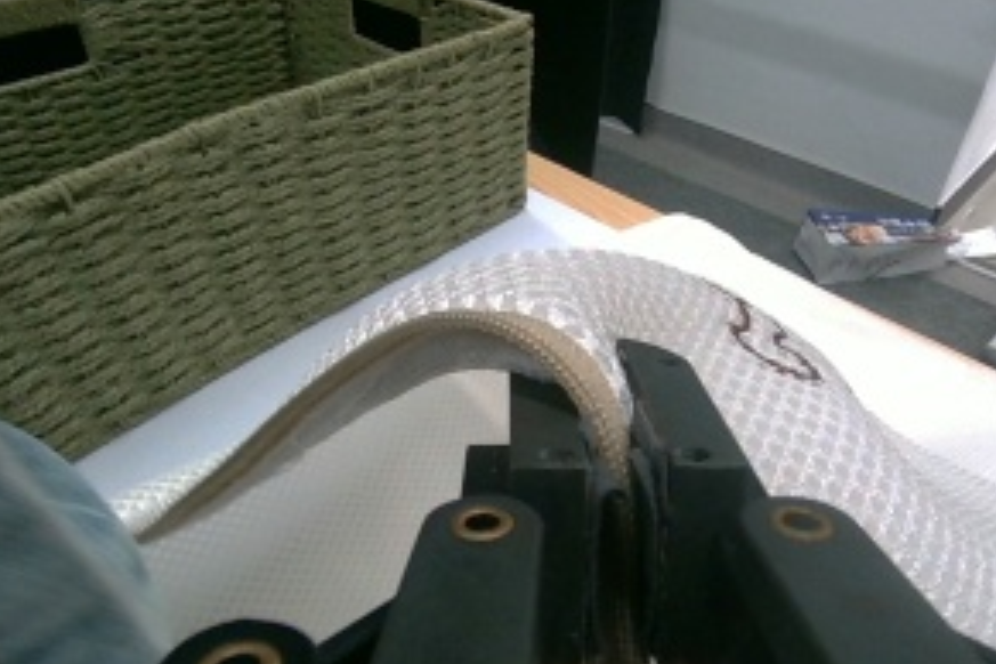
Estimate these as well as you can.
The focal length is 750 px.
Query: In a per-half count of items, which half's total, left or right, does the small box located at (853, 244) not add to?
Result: left
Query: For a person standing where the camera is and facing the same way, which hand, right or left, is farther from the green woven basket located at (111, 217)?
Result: right
